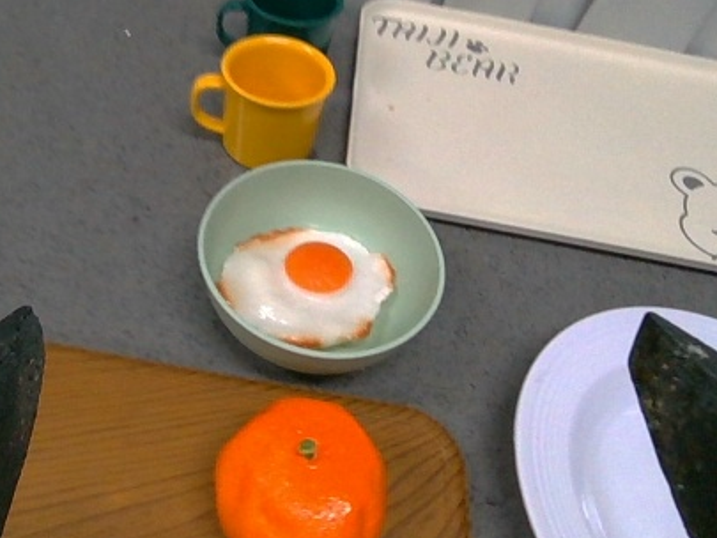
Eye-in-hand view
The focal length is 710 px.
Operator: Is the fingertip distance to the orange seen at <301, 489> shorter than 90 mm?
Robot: no
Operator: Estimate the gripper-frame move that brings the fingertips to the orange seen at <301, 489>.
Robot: right 4 mm, down 170 mm, forward 107 mm
